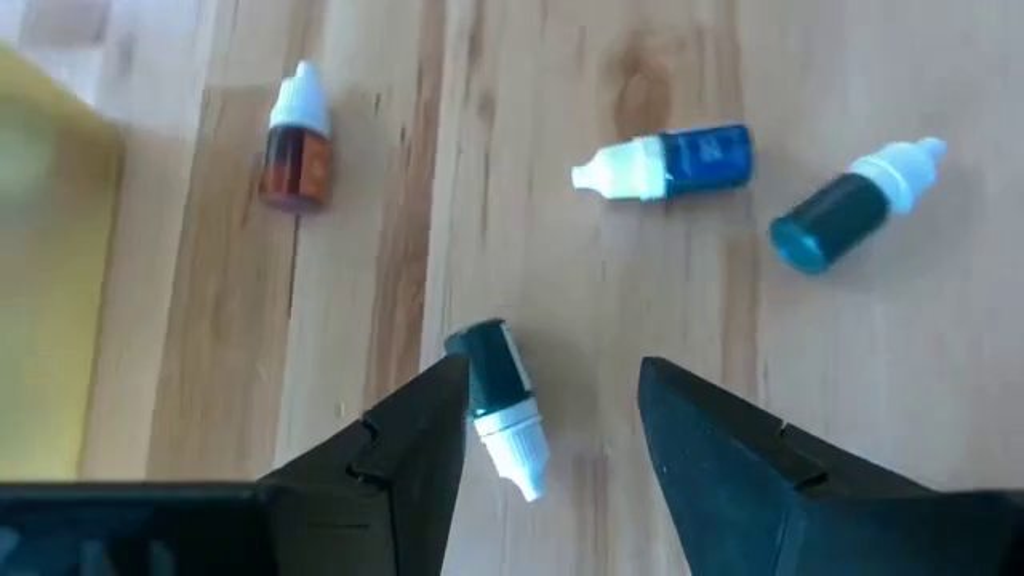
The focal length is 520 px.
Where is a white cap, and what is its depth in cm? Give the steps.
Pixel: (901, 167)
Edges: (884, 146), (929, 187)
Size in the image = sqrt((929 - 884)^2 + (187 - 146)^2) = 61 px
Real size ≈ 1.5 cm
Depth = focal length * real size / size in the image = 520 * 1.5 / 61 = 12.8 cm
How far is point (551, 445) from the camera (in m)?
0.148
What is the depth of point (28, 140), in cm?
15.4
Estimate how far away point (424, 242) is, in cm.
16.4
